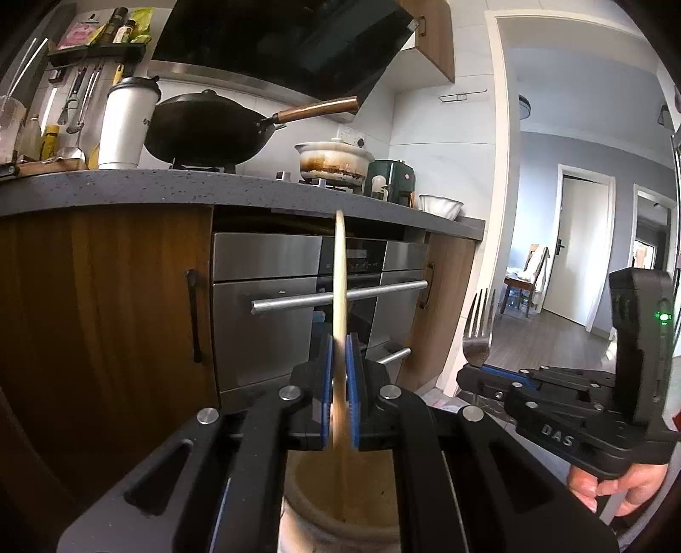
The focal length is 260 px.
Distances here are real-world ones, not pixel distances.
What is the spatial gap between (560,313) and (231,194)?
4.037 m

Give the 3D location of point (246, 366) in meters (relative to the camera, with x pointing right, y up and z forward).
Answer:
(-0.165, -0.160, 0.440)

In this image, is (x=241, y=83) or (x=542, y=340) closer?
(x=241, y=83)

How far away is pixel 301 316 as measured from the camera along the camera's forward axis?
1.626ft

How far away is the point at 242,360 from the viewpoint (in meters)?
0.432

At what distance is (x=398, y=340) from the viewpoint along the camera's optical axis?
0.767 meters

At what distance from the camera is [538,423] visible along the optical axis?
8.9 cm

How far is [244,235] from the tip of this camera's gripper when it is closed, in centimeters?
30.5

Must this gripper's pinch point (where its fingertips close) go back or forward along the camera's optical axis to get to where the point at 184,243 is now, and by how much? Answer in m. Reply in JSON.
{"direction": "forward", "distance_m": 0.189}

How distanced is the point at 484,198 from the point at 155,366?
1.216 metres

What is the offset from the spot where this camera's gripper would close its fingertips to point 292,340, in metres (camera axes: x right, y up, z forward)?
(-0.087, -0.085, 0.365)

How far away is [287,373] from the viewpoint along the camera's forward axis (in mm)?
511

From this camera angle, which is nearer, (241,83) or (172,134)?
(172,134)

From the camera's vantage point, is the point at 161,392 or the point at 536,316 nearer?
the point at 161,392

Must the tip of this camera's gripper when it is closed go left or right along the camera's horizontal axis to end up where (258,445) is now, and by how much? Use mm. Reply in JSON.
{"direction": "left", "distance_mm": 20}

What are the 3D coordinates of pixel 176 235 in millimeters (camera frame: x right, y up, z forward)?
(-221, 60, 309)

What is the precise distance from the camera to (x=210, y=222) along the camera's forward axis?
0.340 meters

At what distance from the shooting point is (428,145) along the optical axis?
1.137 meters

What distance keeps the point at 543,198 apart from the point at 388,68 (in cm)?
290.0

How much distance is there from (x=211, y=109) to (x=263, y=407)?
542 mm

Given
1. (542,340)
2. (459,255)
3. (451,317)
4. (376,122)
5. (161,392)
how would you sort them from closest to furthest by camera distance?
(161,392) → (459,255) → (451,317) → (376,122) → (542,340)

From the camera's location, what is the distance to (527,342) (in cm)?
182.8

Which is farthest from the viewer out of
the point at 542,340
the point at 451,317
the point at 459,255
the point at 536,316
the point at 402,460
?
the point at 536,316

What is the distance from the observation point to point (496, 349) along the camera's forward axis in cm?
168.5

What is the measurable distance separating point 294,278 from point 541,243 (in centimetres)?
349.9

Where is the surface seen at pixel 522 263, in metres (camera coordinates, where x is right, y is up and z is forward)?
(2.469, 0.202, 2.845)

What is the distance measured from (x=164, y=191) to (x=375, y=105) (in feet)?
4.230
